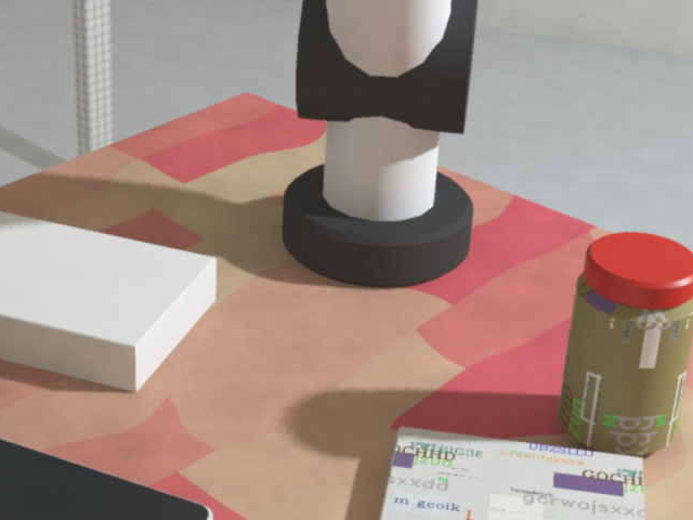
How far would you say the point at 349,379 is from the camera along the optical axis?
0.836 m

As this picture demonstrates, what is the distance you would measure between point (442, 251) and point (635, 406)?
0.668 ft

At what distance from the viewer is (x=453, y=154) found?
2730 mm

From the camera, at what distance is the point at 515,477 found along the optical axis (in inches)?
29.22

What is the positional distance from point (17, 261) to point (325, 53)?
0.216 m

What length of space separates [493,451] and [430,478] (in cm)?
4.1

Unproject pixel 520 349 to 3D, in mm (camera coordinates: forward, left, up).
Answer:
(874, -101, -52)

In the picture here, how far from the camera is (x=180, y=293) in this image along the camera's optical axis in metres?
0.851

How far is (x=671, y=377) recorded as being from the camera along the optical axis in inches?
29.94

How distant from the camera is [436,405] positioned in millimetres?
818

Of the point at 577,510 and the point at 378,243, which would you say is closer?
the point at 577,510

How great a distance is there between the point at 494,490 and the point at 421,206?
25.3 cm

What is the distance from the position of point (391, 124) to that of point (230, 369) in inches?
7.10

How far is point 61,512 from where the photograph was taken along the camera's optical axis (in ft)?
2.323

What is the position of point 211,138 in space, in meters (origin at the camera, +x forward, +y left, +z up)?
(1.111, 0.100, 0.090)

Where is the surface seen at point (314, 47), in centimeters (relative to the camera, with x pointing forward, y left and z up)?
(87.3, 1.9, 12.3)

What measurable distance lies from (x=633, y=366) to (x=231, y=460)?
0.208m

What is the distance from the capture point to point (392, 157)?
2.989 ft

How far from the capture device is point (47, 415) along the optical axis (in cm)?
79.1
